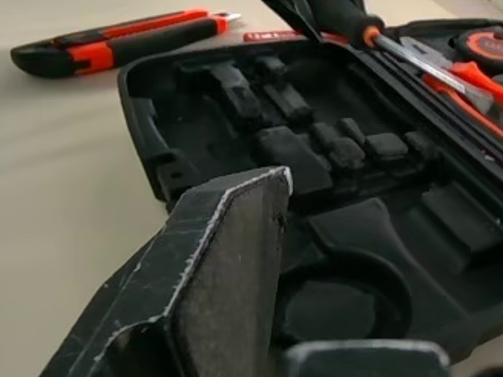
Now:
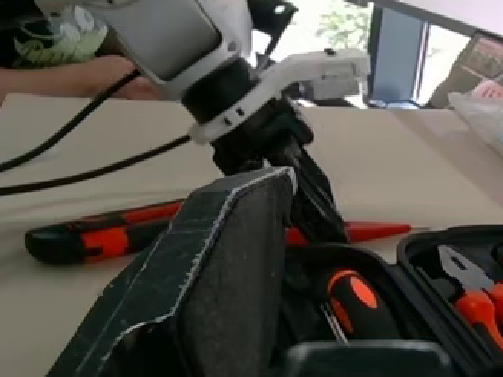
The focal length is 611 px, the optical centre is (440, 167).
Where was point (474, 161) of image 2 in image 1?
out of view
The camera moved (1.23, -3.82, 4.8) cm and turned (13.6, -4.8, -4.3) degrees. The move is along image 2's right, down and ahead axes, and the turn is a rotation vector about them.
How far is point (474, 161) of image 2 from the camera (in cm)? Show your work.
Same point in image 1: out of view, so can't triangulate
Depth ≈ 62.4 cm
